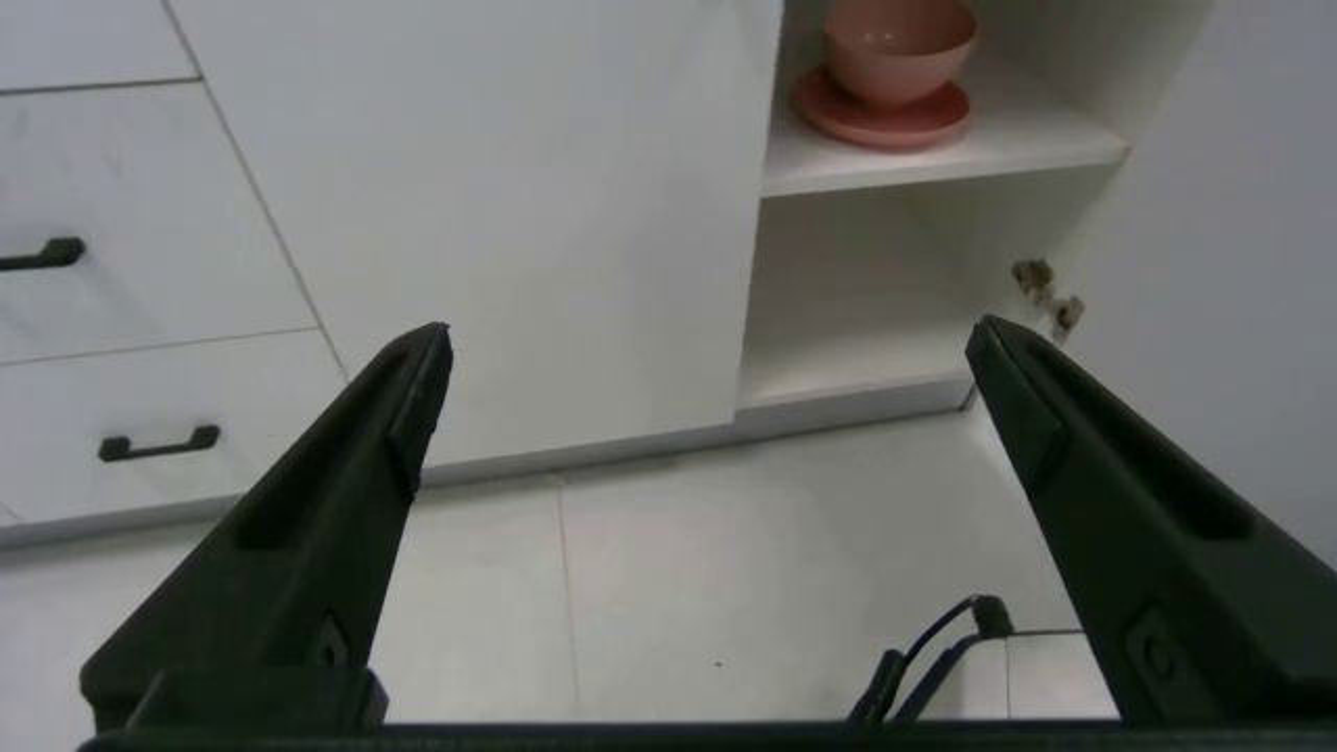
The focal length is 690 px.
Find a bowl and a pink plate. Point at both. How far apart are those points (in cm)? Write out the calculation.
Bowl: pixel (911, 72), depth ≈ 64.0 cm
Pink plate: pixel (922, 124), depth ≈ 66.0 cm
Offset in the image plane ≈ 4.5 cm
Depth offset = 66.0 - 64.0 = 2.0 cm
Straight-line distance = √(offset in the image plane² + depth offset²) = √(4.5² + 2.0²) = 4.9 cm
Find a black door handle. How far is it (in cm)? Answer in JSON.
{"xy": [113, 450], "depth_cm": 65.8}
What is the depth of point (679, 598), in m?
0.784
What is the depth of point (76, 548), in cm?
81.7
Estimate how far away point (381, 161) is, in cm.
51.9
